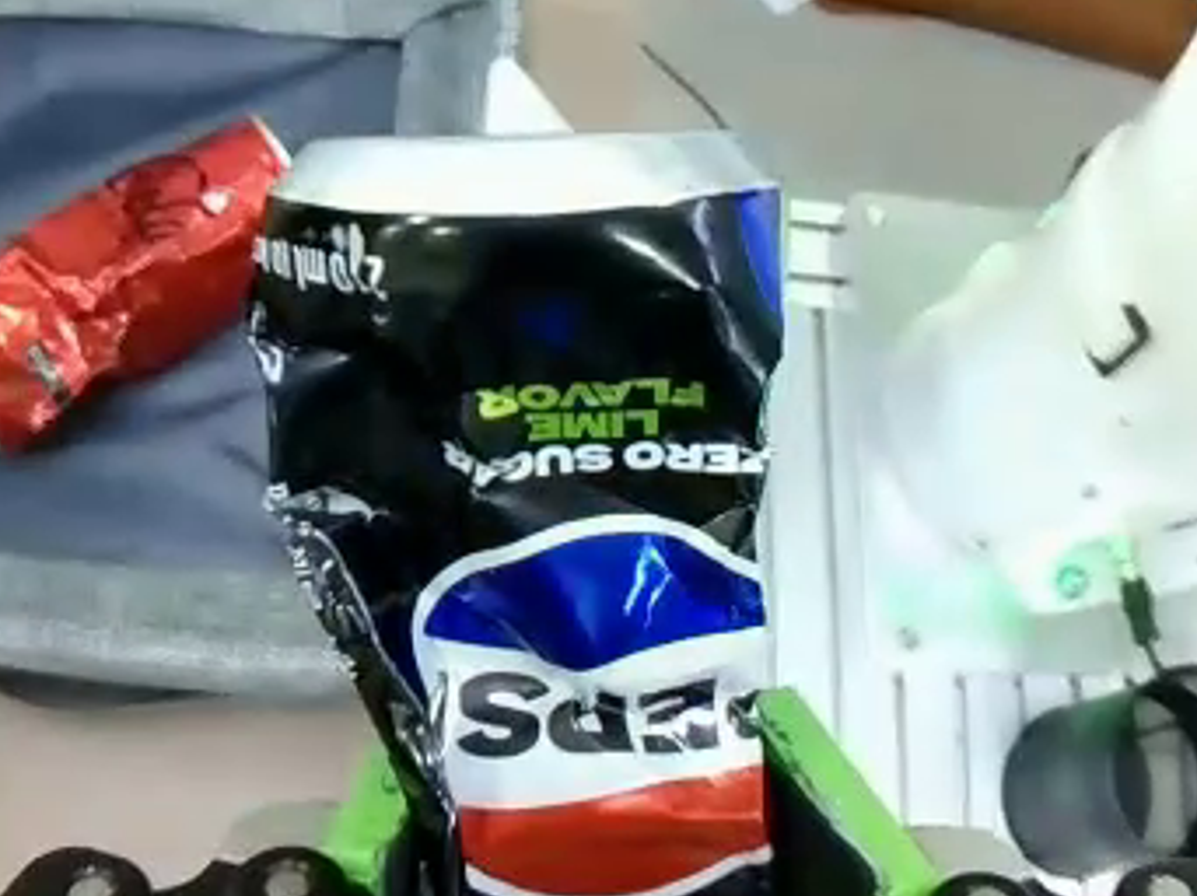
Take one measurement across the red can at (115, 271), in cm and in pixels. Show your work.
Actual span ≈ 6.0 cm
Edges: (76, 202), (170, 366)
Apparent span = √((170 − 76)² + (366 − 202)²) = 189 px
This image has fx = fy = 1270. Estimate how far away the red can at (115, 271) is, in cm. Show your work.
Distance = focal length × actual span / apparent span = 1270 × 6.0 / 189 = 40.3 cm
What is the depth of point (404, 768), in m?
0.129
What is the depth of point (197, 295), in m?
0.381
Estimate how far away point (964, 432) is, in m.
0.519
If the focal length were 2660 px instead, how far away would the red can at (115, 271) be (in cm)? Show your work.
Distance = focal length × actual span / apparent span = 2660 × 6.0 / 189 = 84.4 cm
